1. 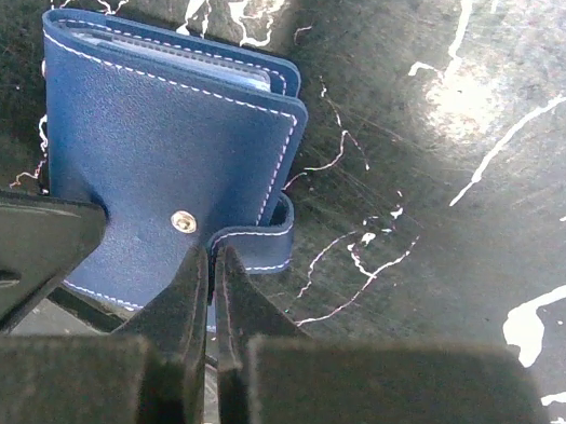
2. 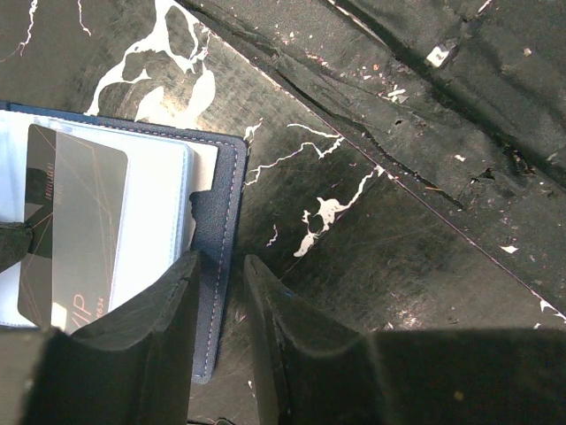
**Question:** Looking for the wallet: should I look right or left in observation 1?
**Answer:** left

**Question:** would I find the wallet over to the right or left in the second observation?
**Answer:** left

